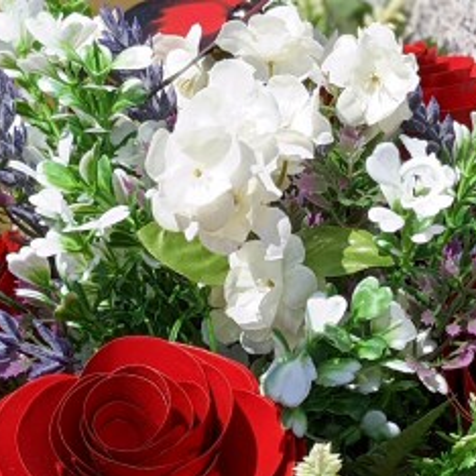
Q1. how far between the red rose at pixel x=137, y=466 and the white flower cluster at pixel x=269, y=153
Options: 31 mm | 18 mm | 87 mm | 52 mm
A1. 87 mm

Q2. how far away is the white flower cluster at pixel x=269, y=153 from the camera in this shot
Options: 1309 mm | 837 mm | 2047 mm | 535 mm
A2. 535 mm

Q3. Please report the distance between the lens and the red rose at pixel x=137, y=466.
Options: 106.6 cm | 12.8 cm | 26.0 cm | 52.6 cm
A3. 52.6 cm

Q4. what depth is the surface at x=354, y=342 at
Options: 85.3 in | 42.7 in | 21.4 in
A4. 21.4 in

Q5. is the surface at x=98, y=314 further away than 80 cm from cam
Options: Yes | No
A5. No

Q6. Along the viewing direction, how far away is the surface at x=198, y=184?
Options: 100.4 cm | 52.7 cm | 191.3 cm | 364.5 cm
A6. 52.7 cm

